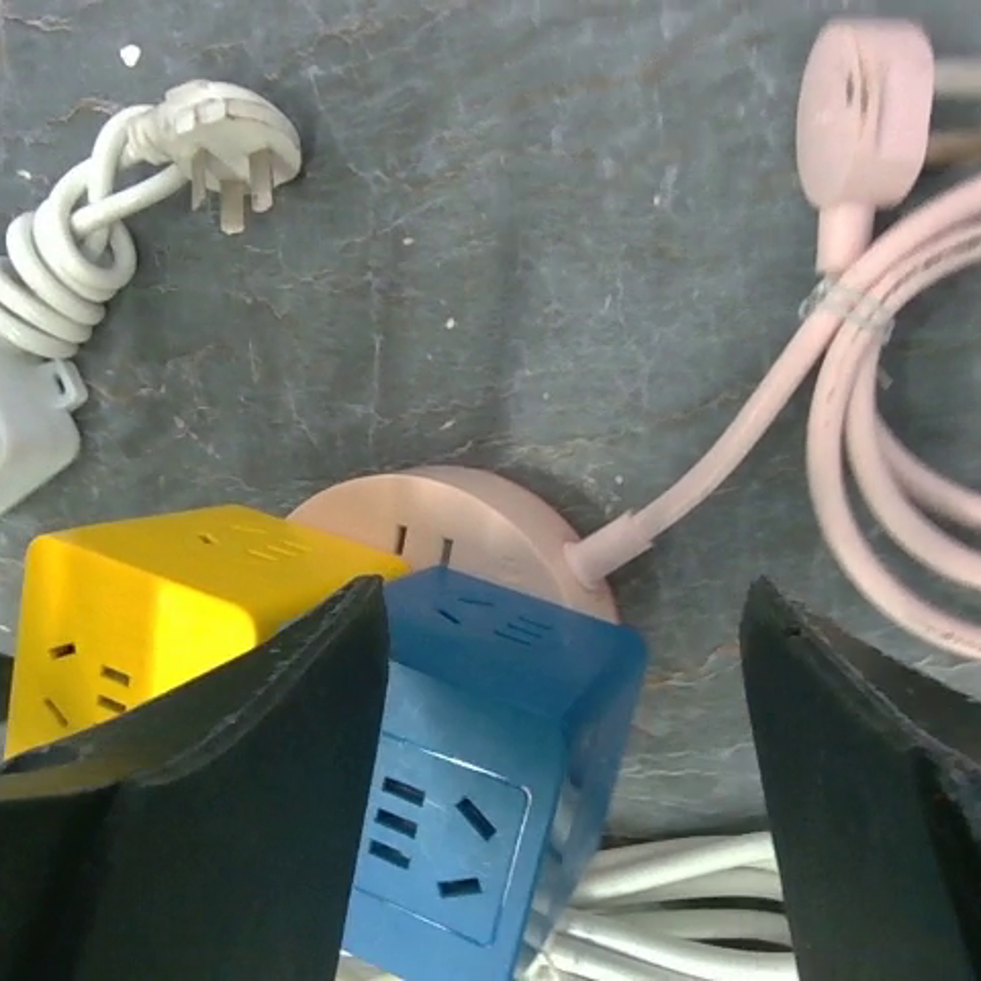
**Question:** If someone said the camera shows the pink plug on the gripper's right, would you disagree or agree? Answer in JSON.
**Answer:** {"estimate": "agree"}

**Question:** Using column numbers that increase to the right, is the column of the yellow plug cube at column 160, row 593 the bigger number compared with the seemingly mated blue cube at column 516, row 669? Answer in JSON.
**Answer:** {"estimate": "no"}

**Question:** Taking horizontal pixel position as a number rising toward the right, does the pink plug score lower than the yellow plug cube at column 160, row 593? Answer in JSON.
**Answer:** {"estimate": "no"}

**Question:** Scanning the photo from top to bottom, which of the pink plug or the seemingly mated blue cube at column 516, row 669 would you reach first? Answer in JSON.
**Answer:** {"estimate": "the pink plug"}

